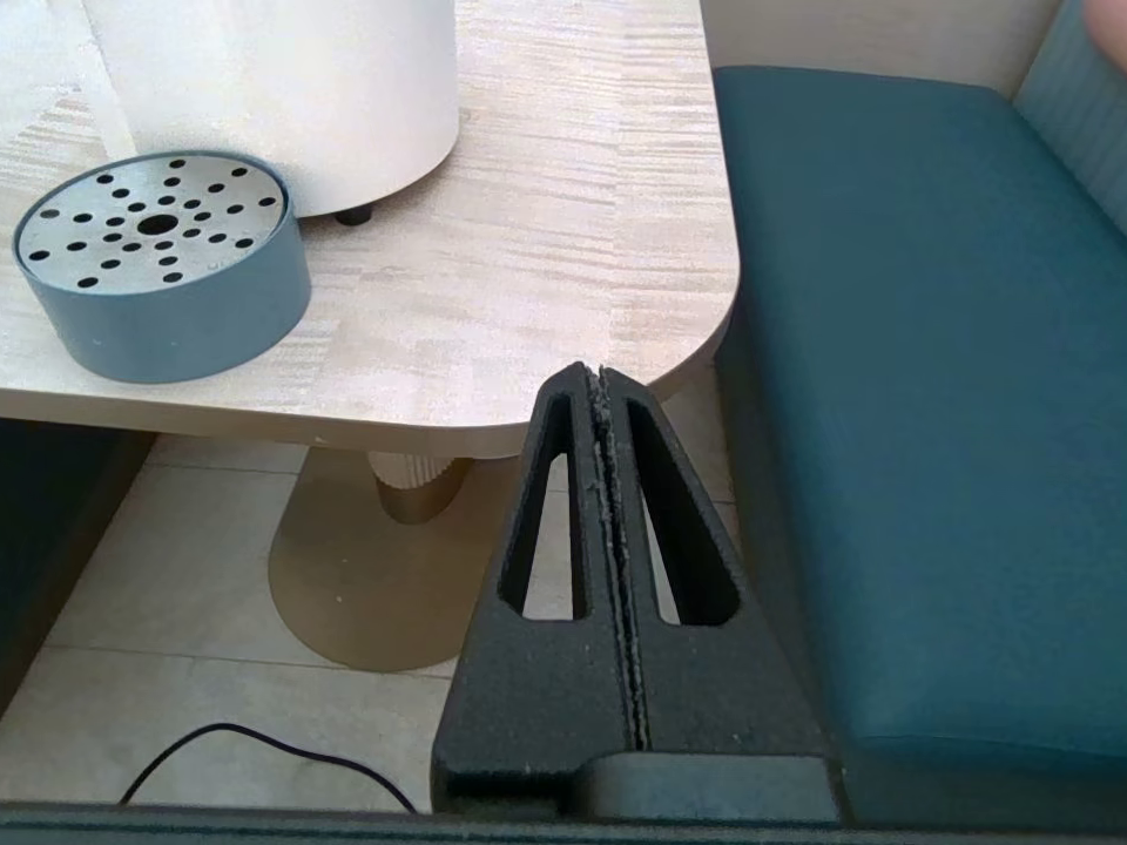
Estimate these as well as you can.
Query: To grasp the round perforated drip tray seen at column 157, row 244, what opening width is needed, in millimeters?
Result: It measures about 111 mm.
